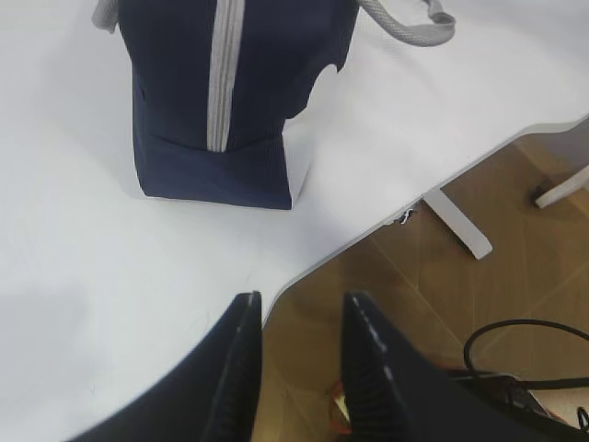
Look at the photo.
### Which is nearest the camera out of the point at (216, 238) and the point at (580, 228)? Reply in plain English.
The point at (216, 238) is closer.

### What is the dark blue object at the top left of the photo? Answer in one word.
Bag

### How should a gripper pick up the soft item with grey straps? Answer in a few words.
Pinch a strap and lift gently.

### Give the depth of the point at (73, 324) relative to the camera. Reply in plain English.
Looks like 36 cm.

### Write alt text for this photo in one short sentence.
A navy fabric bag with grey straps lies on a white table above a brown floor.

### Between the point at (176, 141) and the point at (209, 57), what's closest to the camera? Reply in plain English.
Pretty sure it's the point at (209, 57).

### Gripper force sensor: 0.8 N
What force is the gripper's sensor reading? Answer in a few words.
0.8 N

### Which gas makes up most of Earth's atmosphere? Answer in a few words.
Nitrogen

